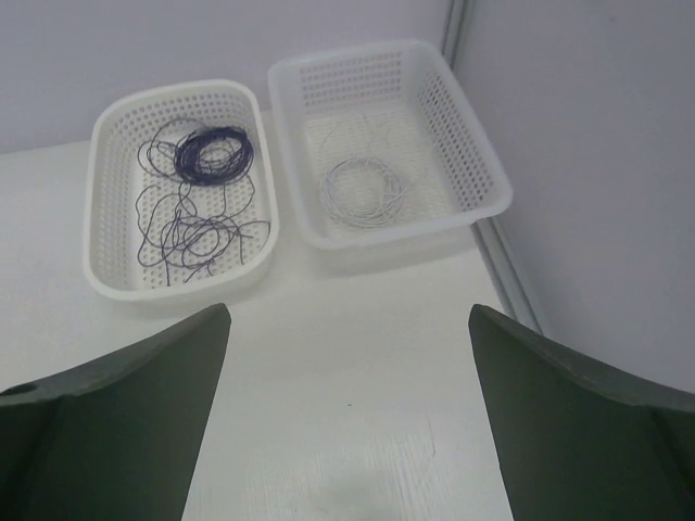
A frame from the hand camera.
Can you tell how much farther the camera is from the spot at x=71, y=104 than from the spot at x=267, y=330 (centimetres)? Approx. 11.1 centimetres
what is distance of the spot at x=17, y=424 to the camera
Use centimetres. Approx. 5.6 centimetres
What distance separates the spot at x=124, y=404 from the camera (centimetres)? Approx. 8.2 centimetres
how far away is the spot at x=214, y=470 from the camera in this shot
Use centimetres. Approx. 46.7 centimetres
Looking at this photo, what's the depth of the spot at x=131, y=100 (centimetres)? Approx. 63.9 centimetres
The spot at x=349, y=434 — depth (centimetres)? Approx. 48.2 centimetres
